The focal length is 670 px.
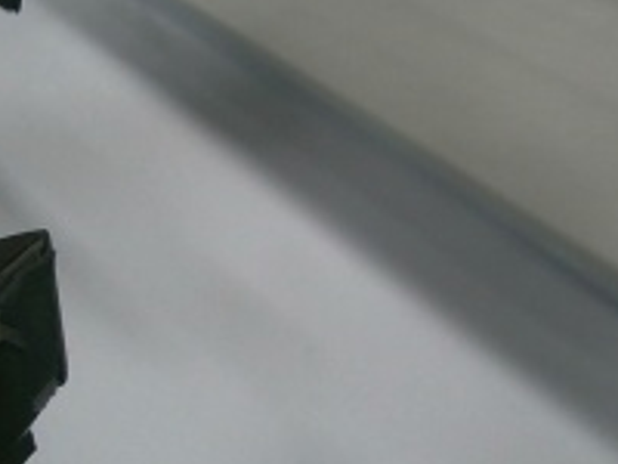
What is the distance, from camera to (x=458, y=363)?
0.710 feet

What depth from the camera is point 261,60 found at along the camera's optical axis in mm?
309

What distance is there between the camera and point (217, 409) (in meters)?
0.22

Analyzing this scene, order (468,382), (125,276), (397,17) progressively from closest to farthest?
(468,382) → (125,276) → (397,17)

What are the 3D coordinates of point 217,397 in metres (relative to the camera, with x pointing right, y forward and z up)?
(-0.029, 0.218, -0.053)

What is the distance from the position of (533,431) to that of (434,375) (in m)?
0.03

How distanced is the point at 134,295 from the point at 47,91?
12.9cm

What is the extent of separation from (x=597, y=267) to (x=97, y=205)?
0.19 meters

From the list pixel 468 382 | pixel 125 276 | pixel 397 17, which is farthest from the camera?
pixel 397 17

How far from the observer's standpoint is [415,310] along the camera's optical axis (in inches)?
9.04

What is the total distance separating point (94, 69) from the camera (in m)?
0.32

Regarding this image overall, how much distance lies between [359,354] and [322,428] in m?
0.03

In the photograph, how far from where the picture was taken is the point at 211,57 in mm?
321

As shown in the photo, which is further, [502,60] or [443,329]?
[502,60]

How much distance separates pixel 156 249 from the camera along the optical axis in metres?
0.26

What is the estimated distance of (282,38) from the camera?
303mm

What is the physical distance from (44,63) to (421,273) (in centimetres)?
21.5

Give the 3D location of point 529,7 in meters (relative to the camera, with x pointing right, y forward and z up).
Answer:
(0.101, 0.299, 0.102)

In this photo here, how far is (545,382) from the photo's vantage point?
210 mm

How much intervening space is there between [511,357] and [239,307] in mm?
93

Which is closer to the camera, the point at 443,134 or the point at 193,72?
the point at 443,134

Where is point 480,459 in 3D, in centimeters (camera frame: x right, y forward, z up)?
(5.1, 19.8, -6.7)

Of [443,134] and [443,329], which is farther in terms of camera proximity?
[443,134]
